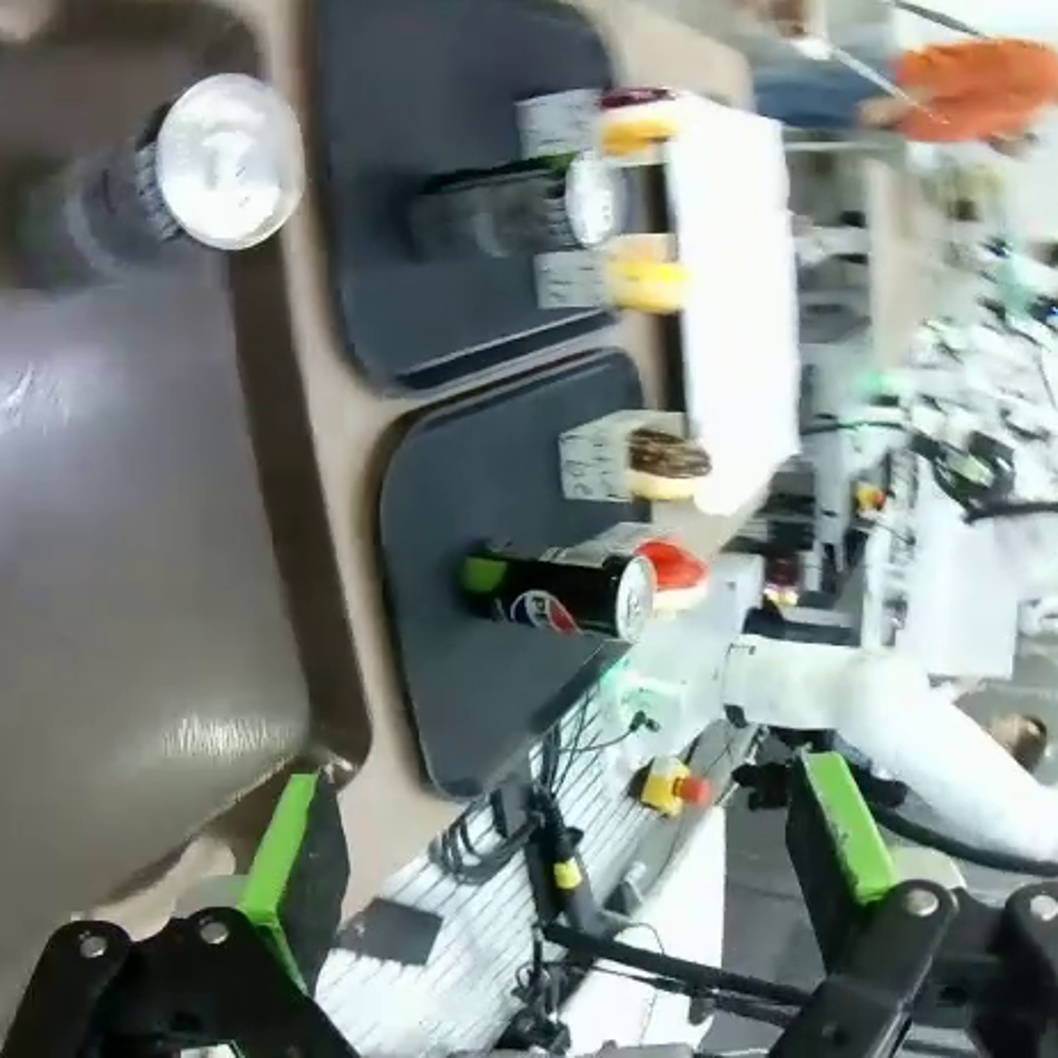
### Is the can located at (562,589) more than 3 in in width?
No.

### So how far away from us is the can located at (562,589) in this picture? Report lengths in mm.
Around 486 mm.

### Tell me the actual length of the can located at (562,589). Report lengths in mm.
My estimate is 123 mm.

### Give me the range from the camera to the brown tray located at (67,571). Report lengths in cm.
I'd say 29.5 cm.

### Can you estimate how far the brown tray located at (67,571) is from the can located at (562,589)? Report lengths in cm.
Around 27.9 cm.

